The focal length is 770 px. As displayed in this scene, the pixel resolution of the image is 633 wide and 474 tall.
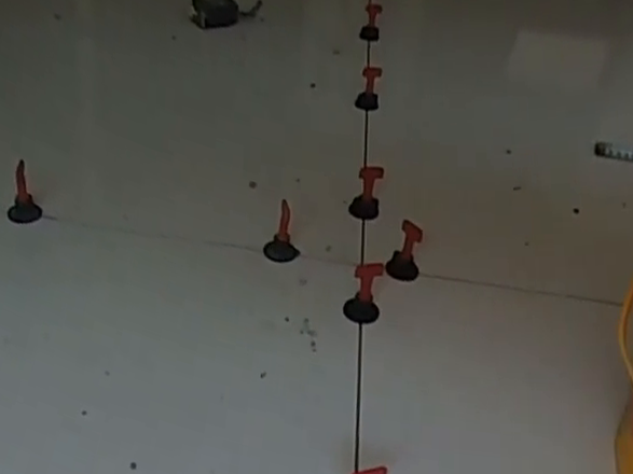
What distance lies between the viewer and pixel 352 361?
2.038 feet

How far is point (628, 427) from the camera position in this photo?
0.550 meters

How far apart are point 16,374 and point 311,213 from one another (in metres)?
0.376

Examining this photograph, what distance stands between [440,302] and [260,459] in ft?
0.895

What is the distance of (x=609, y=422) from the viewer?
2.462ft

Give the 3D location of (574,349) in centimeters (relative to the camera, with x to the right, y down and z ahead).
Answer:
(24.6, 10.8, 74.7)

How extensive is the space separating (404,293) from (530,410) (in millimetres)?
169

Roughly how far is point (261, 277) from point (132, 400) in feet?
0.614

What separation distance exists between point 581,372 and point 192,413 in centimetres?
39.3

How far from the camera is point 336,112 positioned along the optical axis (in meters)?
1.041

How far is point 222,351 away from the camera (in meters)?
0.606

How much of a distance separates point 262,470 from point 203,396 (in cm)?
7.6

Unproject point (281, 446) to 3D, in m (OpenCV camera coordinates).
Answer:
(-0.025, 0.150, 0.551)

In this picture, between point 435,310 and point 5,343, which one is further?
point 435,310

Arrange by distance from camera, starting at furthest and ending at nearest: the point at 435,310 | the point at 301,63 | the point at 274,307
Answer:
the point at 301,63 → the point at 435,310 → the point at 274,307

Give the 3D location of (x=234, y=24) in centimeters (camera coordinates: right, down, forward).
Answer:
(-12.6, -32.8, 117.8)

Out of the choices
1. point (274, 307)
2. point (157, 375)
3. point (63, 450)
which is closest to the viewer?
point (63, 450)

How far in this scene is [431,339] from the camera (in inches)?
29.50

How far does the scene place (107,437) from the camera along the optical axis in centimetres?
53.0

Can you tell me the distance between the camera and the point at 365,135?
1048 mm

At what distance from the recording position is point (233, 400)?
0.576 meters

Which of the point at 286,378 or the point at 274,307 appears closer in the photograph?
the point at 286,378

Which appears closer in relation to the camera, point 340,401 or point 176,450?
point 176,450
